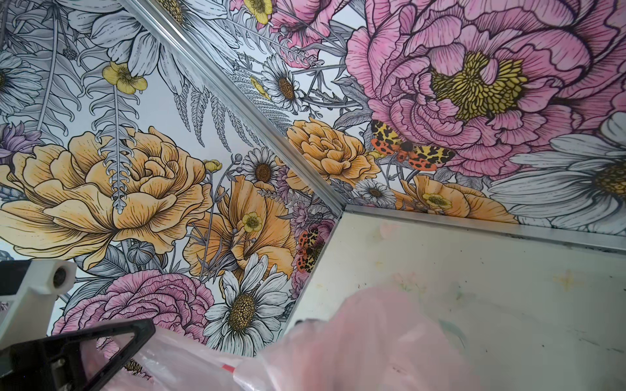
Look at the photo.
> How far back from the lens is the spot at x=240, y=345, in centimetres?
Roughly 65.2 cm.
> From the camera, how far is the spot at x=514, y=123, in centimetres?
28.9 cm.
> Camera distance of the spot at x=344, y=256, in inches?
Its depth is about 25.9 in.
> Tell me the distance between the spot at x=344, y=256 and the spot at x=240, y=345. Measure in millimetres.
Somewhere around 396 mm.
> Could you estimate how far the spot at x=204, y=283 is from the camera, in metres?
Around 0.577 m.
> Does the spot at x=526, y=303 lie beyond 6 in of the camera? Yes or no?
yes
